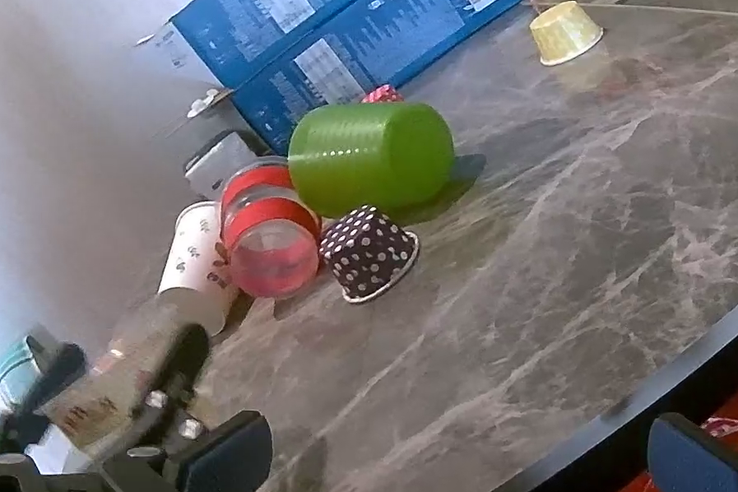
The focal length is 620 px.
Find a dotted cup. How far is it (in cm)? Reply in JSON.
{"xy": [370, 252], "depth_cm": 30.2}
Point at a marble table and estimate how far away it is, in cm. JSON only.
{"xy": [675, 202], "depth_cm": 22.3}
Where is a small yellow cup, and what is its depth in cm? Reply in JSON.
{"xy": [565, 34], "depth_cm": 38.8}
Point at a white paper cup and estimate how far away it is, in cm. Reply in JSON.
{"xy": [197, 272], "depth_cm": 39.0}
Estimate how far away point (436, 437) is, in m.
0.21
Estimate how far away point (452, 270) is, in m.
0.28
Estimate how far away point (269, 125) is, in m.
0.60
